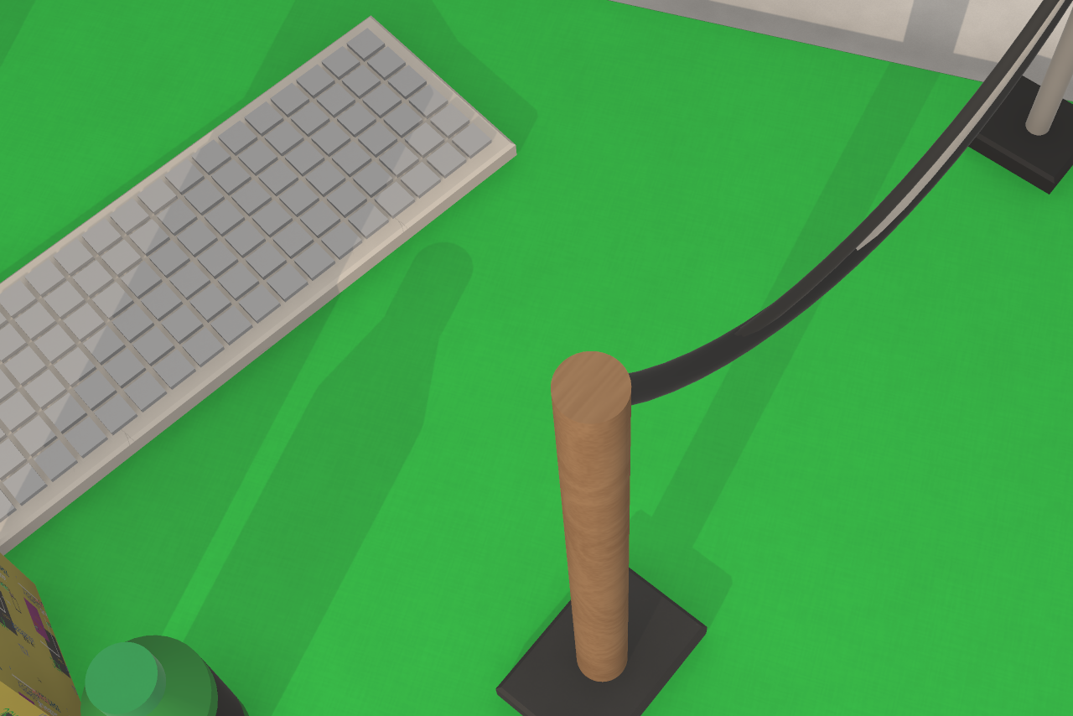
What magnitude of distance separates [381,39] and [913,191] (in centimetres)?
36.4

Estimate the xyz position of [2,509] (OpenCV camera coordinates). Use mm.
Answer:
(-270, 77, 766)

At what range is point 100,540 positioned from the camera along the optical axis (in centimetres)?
77.4

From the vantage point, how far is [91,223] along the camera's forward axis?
0.845m

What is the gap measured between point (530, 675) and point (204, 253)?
29.6cm

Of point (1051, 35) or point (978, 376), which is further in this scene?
point (1051, 35)

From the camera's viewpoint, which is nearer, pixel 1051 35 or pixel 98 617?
pixel 98 617

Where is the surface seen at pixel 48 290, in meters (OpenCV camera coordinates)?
(-0.266, -0.037, 0.824)

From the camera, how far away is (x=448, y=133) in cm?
85.6

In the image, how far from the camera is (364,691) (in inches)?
28.83

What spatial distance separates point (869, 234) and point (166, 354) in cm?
38.1

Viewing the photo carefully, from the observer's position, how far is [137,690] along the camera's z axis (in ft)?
2.025

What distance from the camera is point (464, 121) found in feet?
2.820

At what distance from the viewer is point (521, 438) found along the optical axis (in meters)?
0.788

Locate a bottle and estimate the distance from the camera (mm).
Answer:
[155, 682], 618 mm

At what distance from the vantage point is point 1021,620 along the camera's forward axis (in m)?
0.732

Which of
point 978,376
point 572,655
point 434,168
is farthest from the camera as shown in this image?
point 434,168

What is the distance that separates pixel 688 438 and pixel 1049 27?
26.5 cm
